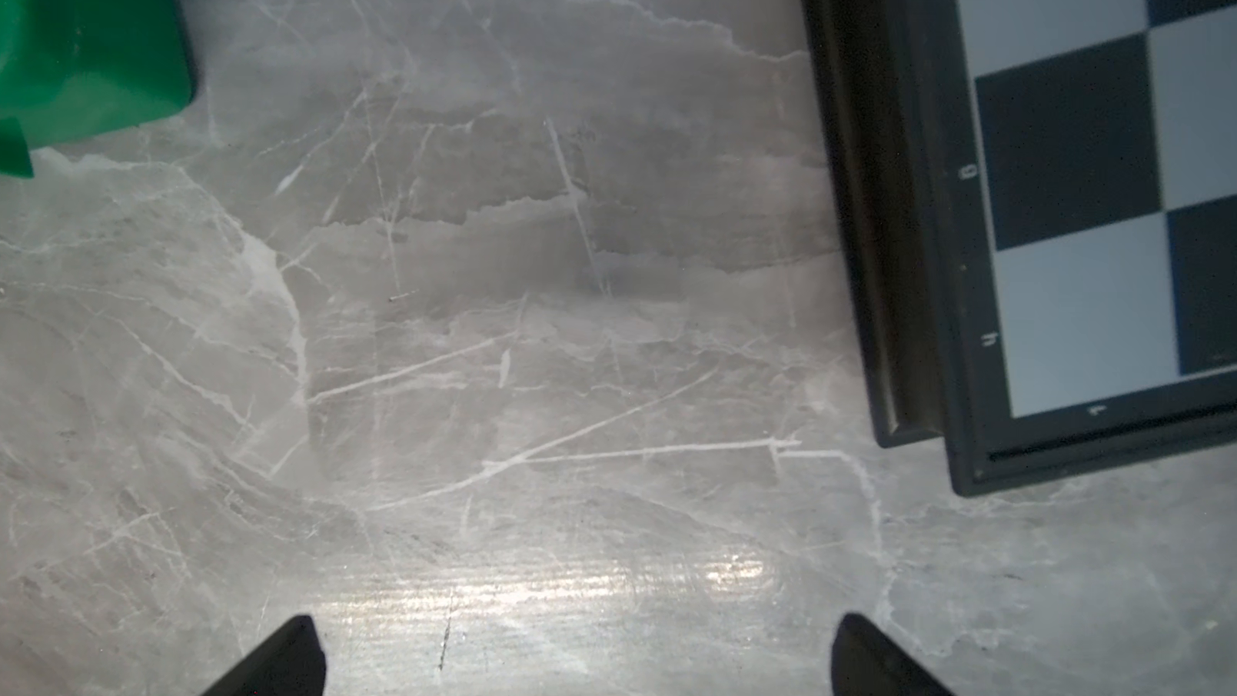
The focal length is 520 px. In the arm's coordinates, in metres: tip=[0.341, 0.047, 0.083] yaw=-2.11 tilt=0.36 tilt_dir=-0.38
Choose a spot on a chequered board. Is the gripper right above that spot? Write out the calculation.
Chequered board: pixel (1147, 11)
Going straight down, the gripper lands at: (593, 492)
Gap right in the picture ≈ 0.116 m
Gap up in the picture ≈ 0.115 m
Picture right, in the arm's axes = (cos(yaw), sin(yaw)) = (cos(-2.11), sin(-2.11)) = (-0.513, -0.858)
Picture up, in the arm's axes = (-sin(yaw), cos(yaw)) = (0.858, -0.513)
Move = gap right × picture right + gap up × picture up = 0.116 × (-0.513, -0.858) + 0.115 × (0.858, -0.513) = (0.039, -0.159) m
Goal = tip + move = (0.341, 0.047) + (0.039, -0.159) = (0.380, -0.112) m
Distance to move = √(0.039² + (-0.159)²) = 0.164 m
Lined up (within 0.02 m)? 0.164 ≥ 0.02, so no
